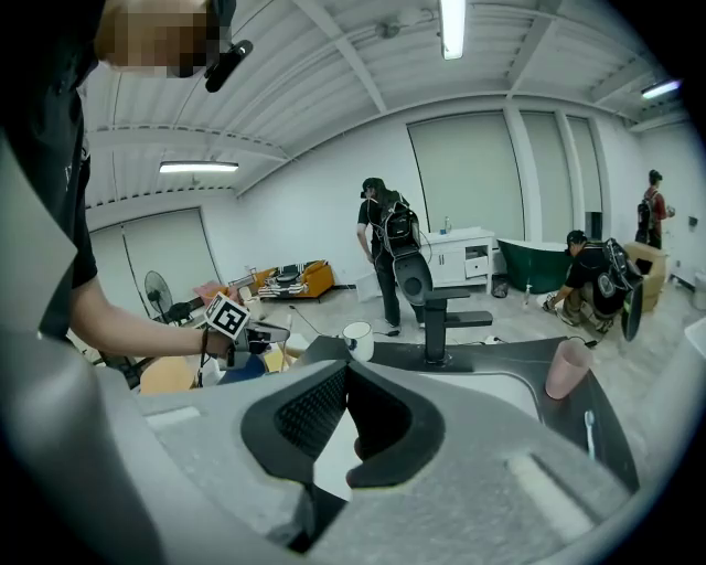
What's the depth to the spot at pixel x=350, y=185?
approx. 8.2 feet
Estimate, in the real 3D scene, the distance from the spot at pixel x=195, y=263 to the spot at pixel x=359, y=145.
approx. 12.9 feet
camera distance: the spot at pixel x=359, y=145 less than the spot at pixel x=459, y=338?
no
hey which is further back, the spot at pixel x=214, y=203 or the spot at pixel x=406, y=315
the spot at pixel x=214, y=203
